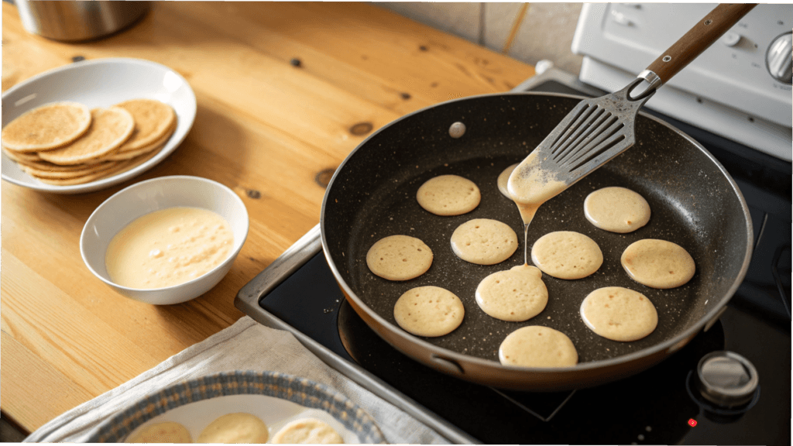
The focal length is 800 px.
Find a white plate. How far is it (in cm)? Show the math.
Pixel: (246, 399)
Opposite edges: (87, 440), (368, 413)
Apparent span = sqrt((368 - 87)^2 + (440 - 413)^2) = 282 px
Physical span ≈ 16.0 cm
Distance = focal length * physical span / apparent span = 800 * 16.0 / 282 = 45.4 cm
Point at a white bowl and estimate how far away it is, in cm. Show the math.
Pixel: (155, 202)
Opposite edges: (80, 247), (246, 210)
Apparent span = sqrt((246 - 80)^2 + (247 - 210)^2) = 170 px
Physical span ≈ 12.2 cm
Distance = focal length * physical span / apparent span = 800 * 12.2 / 170 = 57.4 cm
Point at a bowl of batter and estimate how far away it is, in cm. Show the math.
Pixel: (166, 239)
Opposite edges: (84, 258), (248, 220)
Apparent span = sqrt((248 - 84)^2 + (258 - 220)^2) = 168 px
Physical span ≈ 12.0 cm
Distance = focal length * physical span / apparent span = 800 * 12.0 / 168 = 57.1 cm
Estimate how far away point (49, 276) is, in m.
0.581
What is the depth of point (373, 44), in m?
0.814
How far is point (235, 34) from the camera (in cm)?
83.2
